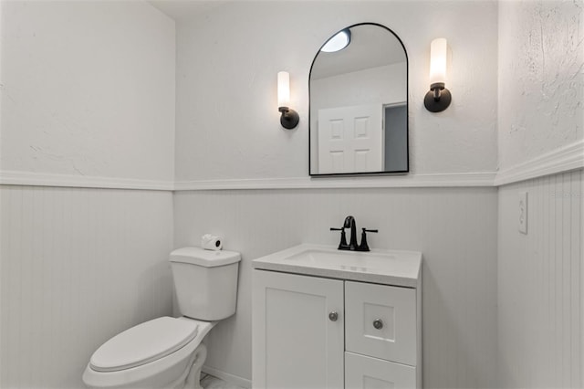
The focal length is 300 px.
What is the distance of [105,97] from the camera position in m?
1.56

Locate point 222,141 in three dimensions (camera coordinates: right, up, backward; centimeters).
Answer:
(-42, 32, -179)

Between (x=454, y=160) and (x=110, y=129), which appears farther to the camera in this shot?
(x=110, y=129)

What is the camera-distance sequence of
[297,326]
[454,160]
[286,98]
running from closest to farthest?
1. [297,326]
2. [454,160]
3. [286,98]

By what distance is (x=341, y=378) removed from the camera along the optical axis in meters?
0.99

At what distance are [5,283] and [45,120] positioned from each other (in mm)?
692

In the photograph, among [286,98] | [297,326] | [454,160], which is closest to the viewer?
[297,326]

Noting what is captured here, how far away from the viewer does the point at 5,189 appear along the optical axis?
1.18 metres

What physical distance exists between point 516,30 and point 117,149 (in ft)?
6.00

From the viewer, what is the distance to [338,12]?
1484 mm

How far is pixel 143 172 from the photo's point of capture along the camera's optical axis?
176 centimetres

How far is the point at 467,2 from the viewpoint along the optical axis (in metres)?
1.25

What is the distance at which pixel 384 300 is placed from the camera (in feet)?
3.08

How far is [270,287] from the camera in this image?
112 cm

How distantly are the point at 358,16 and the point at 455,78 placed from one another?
56cm

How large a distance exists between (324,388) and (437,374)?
1.94 ft

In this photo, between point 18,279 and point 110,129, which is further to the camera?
point 110,129

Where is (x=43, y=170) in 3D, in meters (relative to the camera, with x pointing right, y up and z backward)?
(-1.09, 0.11, -1.30)

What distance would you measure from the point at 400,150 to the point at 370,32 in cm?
59

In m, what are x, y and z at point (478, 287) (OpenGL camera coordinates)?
(0.77, -0.38, -1.23)

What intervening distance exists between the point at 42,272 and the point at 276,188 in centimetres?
112

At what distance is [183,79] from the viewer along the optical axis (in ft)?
6.32
